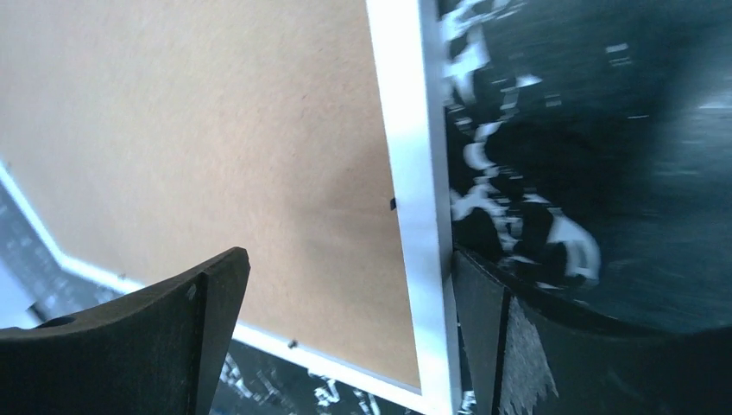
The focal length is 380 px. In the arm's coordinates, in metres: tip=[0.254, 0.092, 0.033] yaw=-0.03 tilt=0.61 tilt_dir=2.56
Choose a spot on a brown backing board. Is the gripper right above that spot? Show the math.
Brown backing board: pixel (194, 142)
Where the gripper would land: (369, 231)
Gap right in the image ≈ -0.104 m
Gap up in the image ≈ 0.021 m
Image right, in the arm's axes = (cos(yaw), sin(yaw)) = (cos(-0.03), sin(-0.03)) = (1.000, -0.030)
Image up, in the arm's axes = (-sin(yaw), cos(yaw)) = (0.030, 1.000)
Move = gap right * image right + gap up * image up = -0.104 * (1.000, -0.030) + 0.021 * (0.030, 1.000) = (-0.103, 0.024) m
New position = tip + move = (0.254, 0.092) + (-0.103, 0.024) = (0.151, 0.116) m
Length of the move = sqrt((-0.103)^2 + 0.024^2) = 0.106 m
Lined up (within 0.02 m)? 0.106 >= 0.02, so no
